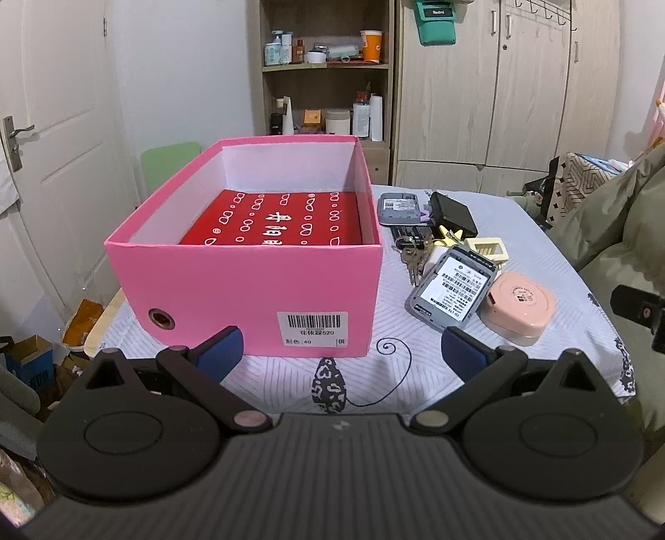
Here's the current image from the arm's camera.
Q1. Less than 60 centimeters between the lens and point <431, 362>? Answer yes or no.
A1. Yes.

